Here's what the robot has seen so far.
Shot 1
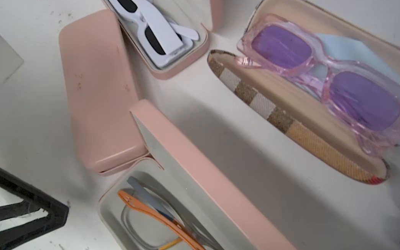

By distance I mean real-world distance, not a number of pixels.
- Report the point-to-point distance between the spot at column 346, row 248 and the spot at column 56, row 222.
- roughly 22.3 centimetres
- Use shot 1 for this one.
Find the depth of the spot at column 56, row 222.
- roughly 18.0 centimetres
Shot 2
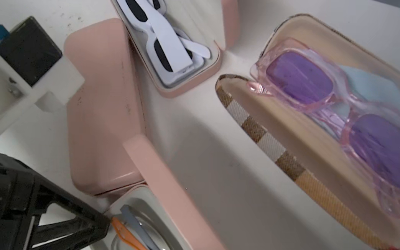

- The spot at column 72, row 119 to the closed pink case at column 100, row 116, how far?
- roughly 2.8 centimetres
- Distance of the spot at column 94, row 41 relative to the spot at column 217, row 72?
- roughly 12.7 centimetres
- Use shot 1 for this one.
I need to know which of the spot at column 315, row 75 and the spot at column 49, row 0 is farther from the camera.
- the spot at column 49, row 0
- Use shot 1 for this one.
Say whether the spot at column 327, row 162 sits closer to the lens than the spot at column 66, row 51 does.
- yes
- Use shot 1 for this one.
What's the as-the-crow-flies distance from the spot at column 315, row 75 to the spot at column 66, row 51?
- roughly 24.1 centimetres
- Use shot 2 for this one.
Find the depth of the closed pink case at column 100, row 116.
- roughly 22.7 centimetres
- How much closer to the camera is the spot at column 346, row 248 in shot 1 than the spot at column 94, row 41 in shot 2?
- 6.6 centimetres
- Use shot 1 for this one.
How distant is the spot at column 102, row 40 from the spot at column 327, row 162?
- roughly 23.3 centimetres
